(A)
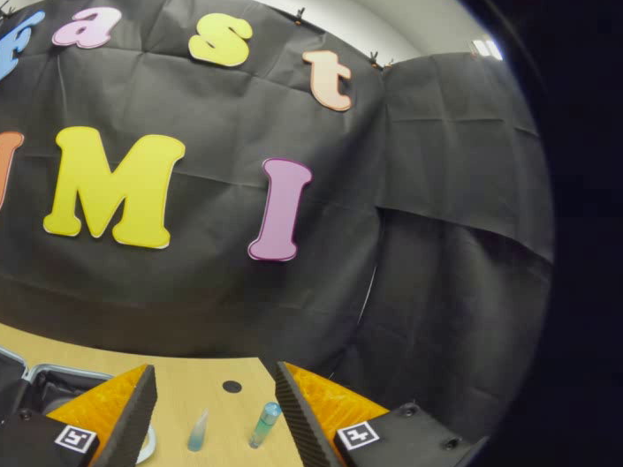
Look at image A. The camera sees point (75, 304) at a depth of 59.7 cm.
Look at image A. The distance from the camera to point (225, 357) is 85.0 cm.
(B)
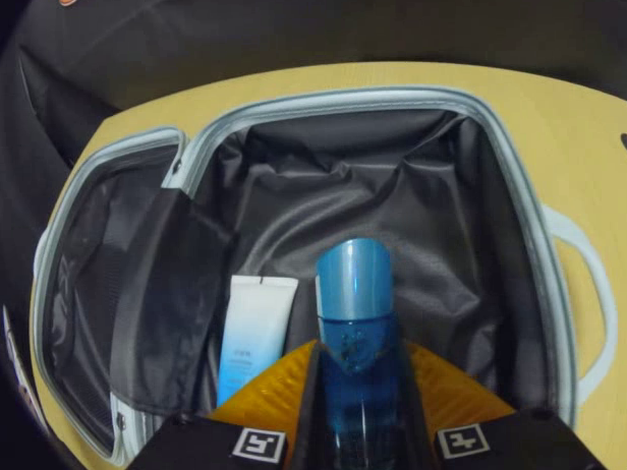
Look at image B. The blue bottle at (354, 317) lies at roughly 12.8 cm from the camera.
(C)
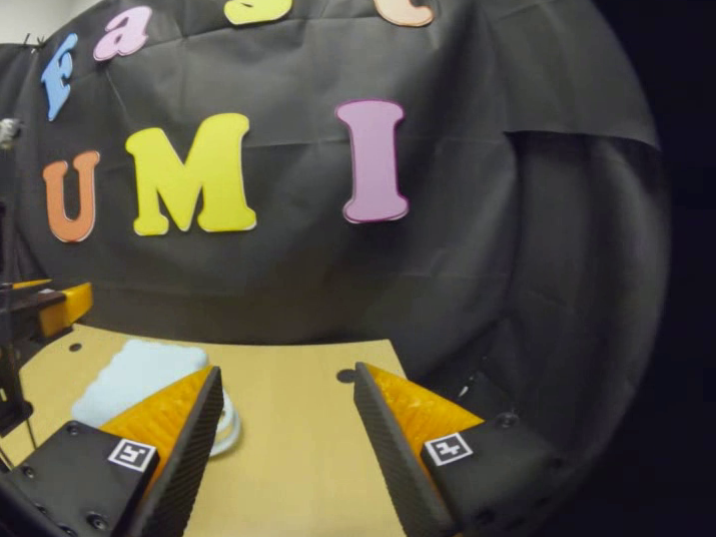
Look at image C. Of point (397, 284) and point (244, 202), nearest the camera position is point (244, 202).
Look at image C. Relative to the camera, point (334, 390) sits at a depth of 75.8 cm.
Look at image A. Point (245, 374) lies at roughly 78.6 cm from the camera.
